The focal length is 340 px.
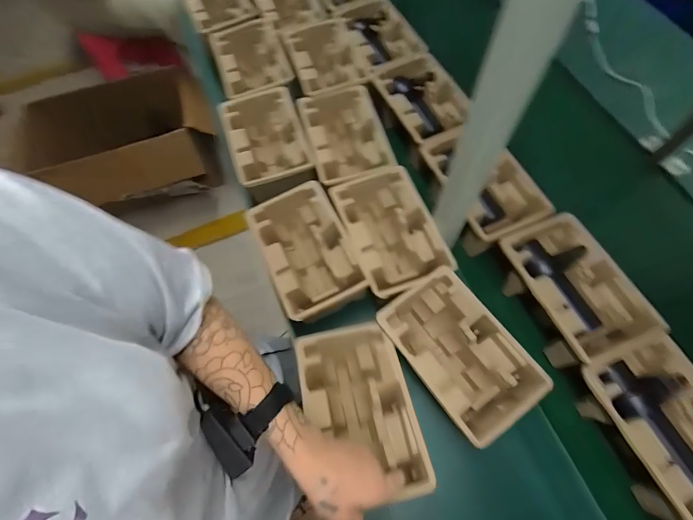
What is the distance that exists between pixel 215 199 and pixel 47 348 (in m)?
1.62

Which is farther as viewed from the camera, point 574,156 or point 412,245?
point 574,156

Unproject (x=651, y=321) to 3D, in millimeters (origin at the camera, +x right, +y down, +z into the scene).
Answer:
(459, 93, 519)

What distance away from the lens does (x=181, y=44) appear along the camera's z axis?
132.7 centimetres

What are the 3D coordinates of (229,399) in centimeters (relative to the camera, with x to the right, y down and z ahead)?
(-12.1, 14.5, 35.9)

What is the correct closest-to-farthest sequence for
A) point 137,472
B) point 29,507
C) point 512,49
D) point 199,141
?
1. point 29,507
2. point 137,472
3. point 512,49
4. point 199,141

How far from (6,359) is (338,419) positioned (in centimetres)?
44.5

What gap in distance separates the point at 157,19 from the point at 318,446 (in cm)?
141.7

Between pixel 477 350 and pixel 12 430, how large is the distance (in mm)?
514

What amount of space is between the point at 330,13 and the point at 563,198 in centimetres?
69.9

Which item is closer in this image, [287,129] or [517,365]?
[517,365]

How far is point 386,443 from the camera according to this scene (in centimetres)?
44.4

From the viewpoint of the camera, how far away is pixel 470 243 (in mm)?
621

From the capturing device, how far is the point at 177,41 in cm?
128.6

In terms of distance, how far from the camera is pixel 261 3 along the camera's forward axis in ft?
2.67

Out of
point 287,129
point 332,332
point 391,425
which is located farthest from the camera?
point 287,129

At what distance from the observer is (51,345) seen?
181mm

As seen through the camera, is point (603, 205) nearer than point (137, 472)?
No

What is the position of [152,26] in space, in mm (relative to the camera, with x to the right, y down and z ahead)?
(-666, -802, 1185)

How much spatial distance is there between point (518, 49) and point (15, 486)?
43.0 cm

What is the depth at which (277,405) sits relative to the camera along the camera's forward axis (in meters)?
0.37

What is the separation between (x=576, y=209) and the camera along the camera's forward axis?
2.663 ft

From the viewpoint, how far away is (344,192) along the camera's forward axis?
2.093 ft
